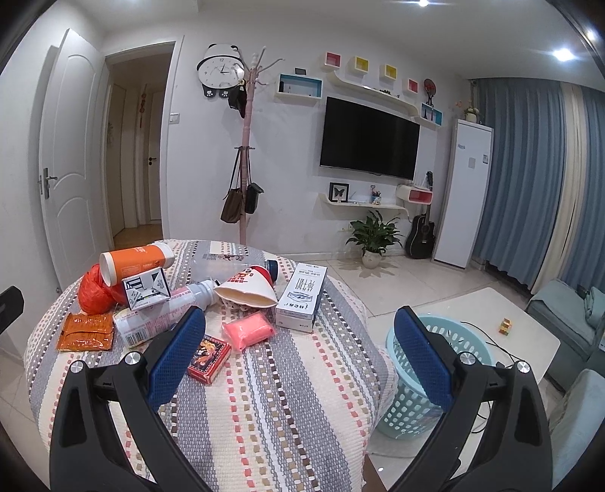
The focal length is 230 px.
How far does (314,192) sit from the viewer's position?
2002 millimetres

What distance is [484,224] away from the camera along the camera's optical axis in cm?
216.7

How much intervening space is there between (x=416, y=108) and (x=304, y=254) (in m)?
1.882

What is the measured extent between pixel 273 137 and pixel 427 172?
5.665 feet

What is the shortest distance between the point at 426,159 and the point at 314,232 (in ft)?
5.011

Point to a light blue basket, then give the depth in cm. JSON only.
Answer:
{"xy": [405, 404], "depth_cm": 34.1}

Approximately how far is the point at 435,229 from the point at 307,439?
9.369 ft

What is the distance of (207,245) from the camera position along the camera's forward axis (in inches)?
20.85

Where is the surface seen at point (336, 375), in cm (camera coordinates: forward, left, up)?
(25.1, -4.2, -15.7)

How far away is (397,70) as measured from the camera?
5.602ft

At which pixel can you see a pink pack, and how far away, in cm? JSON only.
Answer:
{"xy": [248, 331], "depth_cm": 28.0}

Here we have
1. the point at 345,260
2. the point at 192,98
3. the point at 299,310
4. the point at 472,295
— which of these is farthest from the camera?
the point at 345,260

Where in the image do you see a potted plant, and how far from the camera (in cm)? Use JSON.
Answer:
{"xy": [373, 238], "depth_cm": 201.7}

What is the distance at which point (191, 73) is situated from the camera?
1.314m

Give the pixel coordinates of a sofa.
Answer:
[567,314]

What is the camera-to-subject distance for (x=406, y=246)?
2.519 metres

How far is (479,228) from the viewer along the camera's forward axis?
217.7cm

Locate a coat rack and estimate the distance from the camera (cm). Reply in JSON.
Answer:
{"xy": [246, 151], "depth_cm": 149.4}

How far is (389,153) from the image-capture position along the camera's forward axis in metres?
1.989

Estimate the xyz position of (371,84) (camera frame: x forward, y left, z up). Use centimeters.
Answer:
(174.0, -64.8, 152.5)

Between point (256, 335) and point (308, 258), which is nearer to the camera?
point (256, 335)

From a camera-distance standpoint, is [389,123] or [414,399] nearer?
[414,399]

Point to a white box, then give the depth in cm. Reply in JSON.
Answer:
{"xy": [303, 299], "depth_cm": 33.7}
